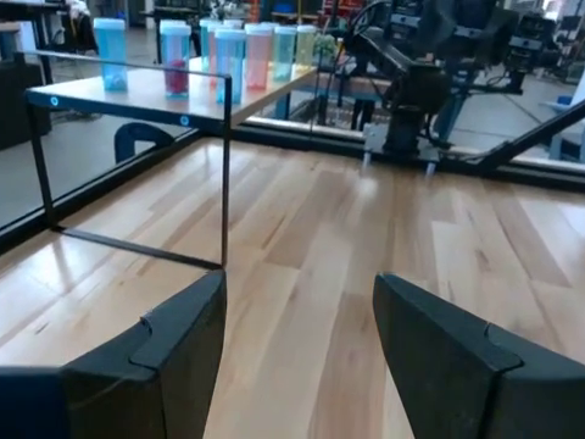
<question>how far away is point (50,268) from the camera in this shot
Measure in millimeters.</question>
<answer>Estimated at 347 mm.</answer>
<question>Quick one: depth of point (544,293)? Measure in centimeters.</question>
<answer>39.2 cm from the camera.</answer>
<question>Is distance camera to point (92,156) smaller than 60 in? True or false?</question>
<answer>false</answer>
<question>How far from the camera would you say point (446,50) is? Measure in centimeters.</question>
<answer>51.6 cm.</answer>
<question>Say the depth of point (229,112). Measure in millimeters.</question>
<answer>Looks like 304 mm.</answer>
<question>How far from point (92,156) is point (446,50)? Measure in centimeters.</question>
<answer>Around 293.7 cm, point to point.</answer>
